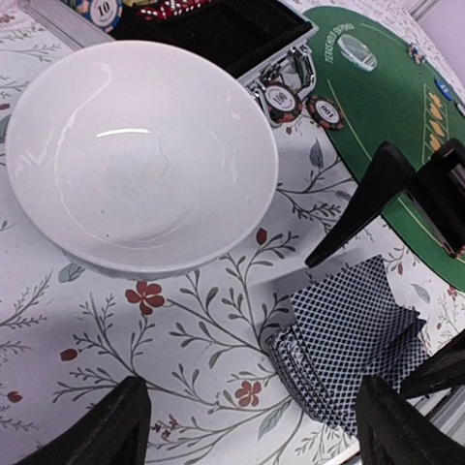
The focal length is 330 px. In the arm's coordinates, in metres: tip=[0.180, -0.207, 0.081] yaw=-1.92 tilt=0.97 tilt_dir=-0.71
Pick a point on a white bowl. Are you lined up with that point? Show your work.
White bowl: pixel (142, 152)
Spot straight below the gripper: (186, 384)
Error right in the image ≈ -0.039 m
Error up in the image ≈ 0.123 m
Image right, in the arm's axes = (cos(yaw), sin(yaw)) = (cos(-1.92), sin(-1.92)) = (-0.342, -0.940)
Image up, in the arm's axes = (-sin(yaw), cos(yaw)) = (0.940, -0.342)
Move = error right × image right + error up × image up = -0.039 × (-0.342, -0.940) + 0.123 × (0.940, -0.342) = (0.129, -0.005) m
Goal = tip + move = (0.180, -0.207) + (0.129, -0.005) = (0.309, -0.212) m
Distance to move = √(0.129² + (-0.005)²) = 0.129 m
Lined up (within 0.02 m)? 0.129 ≥ 0.02, so no
